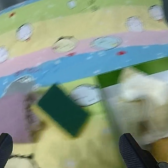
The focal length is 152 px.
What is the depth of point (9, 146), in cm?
10.3
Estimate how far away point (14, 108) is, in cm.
27.4
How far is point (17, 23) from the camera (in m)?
0.570
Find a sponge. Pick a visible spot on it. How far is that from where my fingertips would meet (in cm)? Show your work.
Where the fingertips would meet: at (67, 134), depth ≈ 12.9 cm
Sponge: at (65, 112), depth ≈ 26.7 cm
Ahead = object depth - fingertip depth = 26.7 - 12.9 = 13.8 cm
Right of the fingertips ≈ -0.3 cm
Down from the fingertips ≈ -0.1 cm
Total distance = √(ahead² + right² + down²) = √(13.8² + (-0.3)² + (-0.1)²) = 13.8 cm
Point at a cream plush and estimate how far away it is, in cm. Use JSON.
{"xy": [146, 94], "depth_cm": 20.5}
